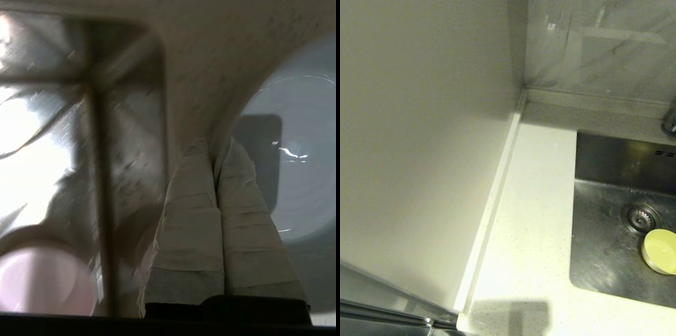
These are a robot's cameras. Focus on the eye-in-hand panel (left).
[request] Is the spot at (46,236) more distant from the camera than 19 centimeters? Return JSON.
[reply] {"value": true}
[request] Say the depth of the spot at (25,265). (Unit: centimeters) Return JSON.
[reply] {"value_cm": 32.7}
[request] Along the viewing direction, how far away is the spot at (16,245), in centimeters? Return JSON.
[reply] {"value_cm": 33.5}
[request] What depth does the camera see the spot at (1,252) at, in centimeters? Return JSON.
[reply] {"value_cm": 33.7}
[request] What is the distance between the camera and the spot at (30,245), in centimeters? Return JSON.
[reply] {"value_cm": 33.4}
